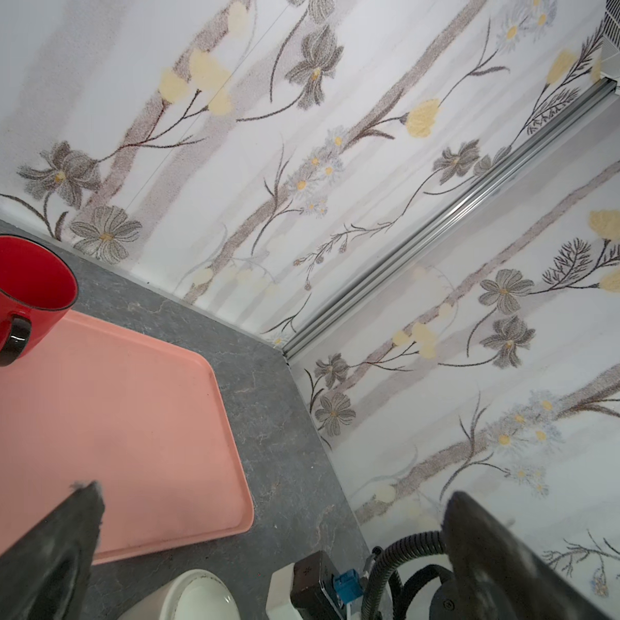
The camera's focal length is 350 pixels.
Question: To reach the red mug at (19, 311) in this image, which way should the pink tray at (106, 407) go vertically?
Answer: up

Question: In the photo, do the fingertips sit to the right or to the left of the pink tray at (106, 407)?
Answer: right

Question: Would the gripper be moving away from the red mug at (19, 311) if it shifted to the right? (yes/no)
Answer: yes

